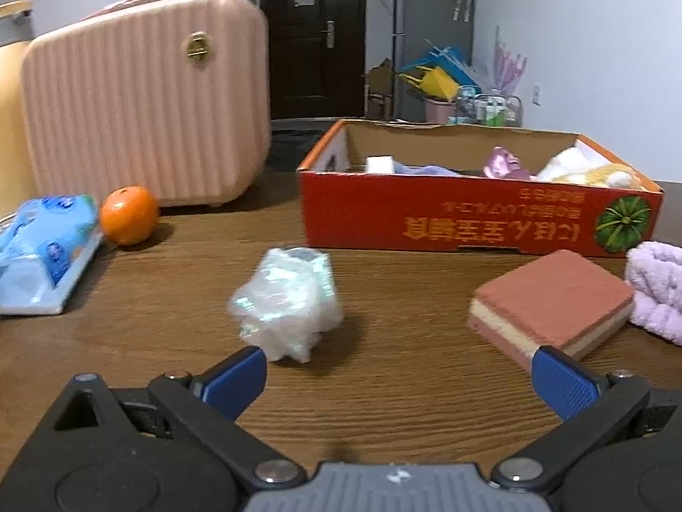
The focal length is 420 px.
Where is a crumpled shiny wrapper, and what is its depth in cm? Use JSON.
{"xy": [286, 304], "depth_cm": 21.0}
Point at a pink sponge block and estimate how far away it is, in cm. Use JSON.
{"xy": [554, 310], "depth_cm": 24.0}
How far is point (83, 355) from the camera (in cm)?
22.1
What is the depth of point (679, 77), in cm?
83.7
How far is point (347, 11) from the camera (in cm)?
406.4
